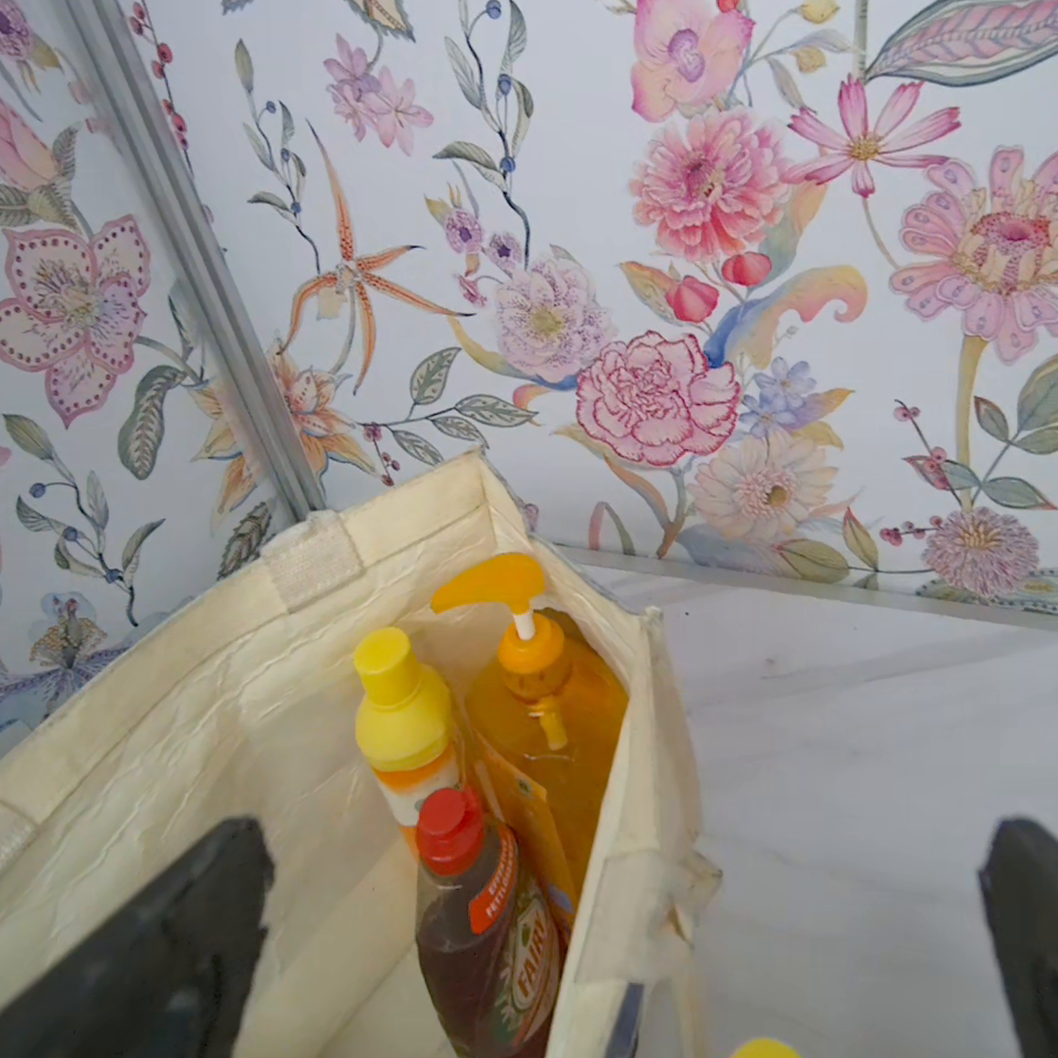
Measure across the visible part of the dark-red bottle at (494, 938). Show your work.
Physical span ≈ 6.8 cm
Endpoints: (420, 963), (553, 920)
Span in pixels = √((553 − 420)² + (963 − 920)²) = 140 px
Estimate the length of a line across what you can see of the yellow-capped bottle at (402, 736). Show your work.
Physical span ≈ 4.6 cm
Endpoints: (364, 756), (451, 712)
Span in pixels = √((451 − 364)² + (756 − 712)²) = 97 px
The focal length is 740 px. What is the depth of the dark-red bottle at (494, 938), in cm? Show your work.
Depth = focal length × physical span ÷ span in pixels = 740 × 6.8 ÷ 140 = 35.9 cm
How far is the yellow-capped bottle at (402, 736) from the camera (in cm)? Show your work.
Depth = focal length × physical span ÷ span in pixels = 740 × 4.6 ÷ 97 = 35.1 cm
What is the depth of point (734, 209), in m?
0.56
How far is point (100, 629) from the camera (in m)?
0.68
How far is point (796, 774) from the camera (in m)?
0.55
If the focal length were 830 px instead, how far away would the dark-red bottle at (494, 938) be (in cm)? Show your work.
Depth = focal length × physical span ÷ span in pixels = 830 × 6.8 ÷ 140 = 40.3 cm
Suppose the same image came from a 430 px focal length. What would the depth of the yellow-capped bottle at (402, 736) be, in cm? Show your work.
Depth = focal length × physical span ÷ span in pixels = 430 × 4.6 ÷ 97 = 20.4 cm
